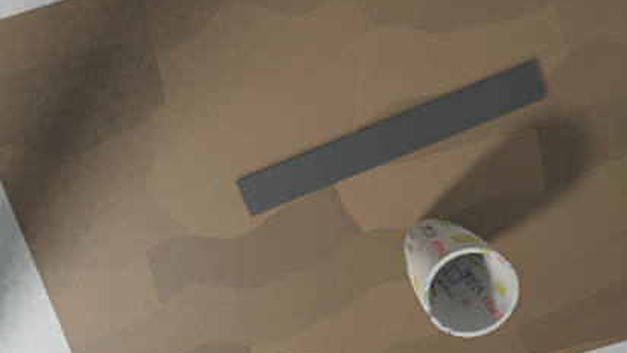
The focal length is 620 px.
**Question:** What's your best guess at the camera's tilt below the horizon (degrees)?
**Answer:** 74

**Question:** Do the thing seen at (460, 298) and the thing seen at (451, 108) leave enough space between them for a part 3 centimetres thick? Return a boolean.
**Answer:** True

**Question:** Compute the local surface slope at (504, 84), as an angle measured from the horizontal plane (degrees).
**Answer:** 1

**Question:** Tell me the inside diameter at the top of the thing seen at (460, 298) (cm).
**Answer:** 6

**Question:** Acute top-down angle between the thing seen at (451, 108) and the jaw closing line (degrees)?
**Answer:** 21

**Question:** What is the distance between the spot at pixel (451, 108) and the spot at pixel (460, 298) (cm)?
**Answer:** 14

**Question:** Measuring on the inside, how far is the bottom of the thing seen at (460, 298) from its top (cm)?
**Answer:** 9

